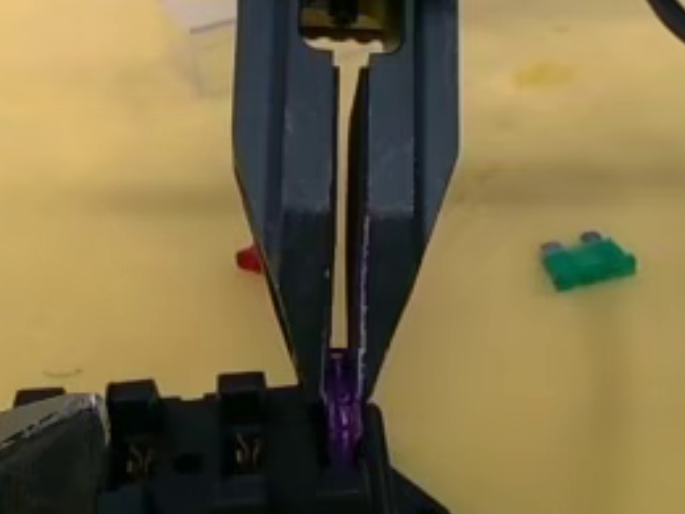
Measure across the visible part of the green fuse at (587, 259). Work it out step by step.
Real size ~ 1.9 cm
Opposite edges: (546, 269), (625, 250)
Apparent size = sqrt((625 - 546)**2 + (269 - 250)**2) = 81 px
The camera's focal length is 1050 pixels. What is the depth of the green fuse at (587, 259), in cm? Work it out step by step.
Distance from the camera = focal length * real size / apparent size = 1050 * 1.9 / 81 = 24.6 cm
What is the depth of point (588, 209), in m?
0.25
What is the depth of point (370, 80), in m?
0.15
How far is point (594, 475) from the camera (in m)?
0.18
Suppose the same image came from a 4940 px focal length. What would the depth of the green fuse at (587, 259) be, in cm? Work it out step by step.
Distance from the camera = focal length * real size / apparent size = 4940 * 1.9 / 81 = 115.9 cm
